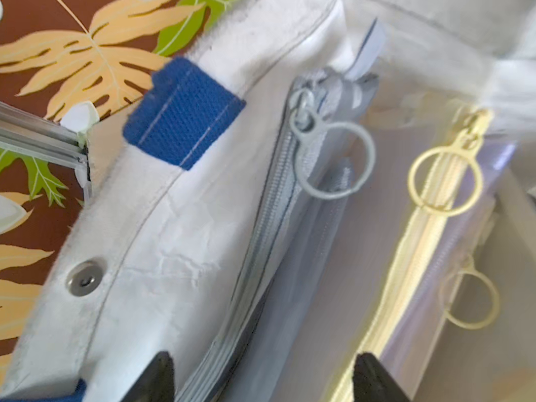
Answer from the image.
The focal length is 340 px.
Input: How much higher or lower than the tool line is the yellow-zipped pouch at [411, 249], as seen by the wrist camera? Use mm.
Output: Up 8 millimeters.
Input: how much to nudge the hand left or right for the yellow-zipped pouch at [411, 249]
Use mm.
Output: Right 56 millimeters.
Input: Determine the axial distance between the fingertips and the yellow-zipped pouch at [411, 249]. Use mm.
Output: 42 millimeters.
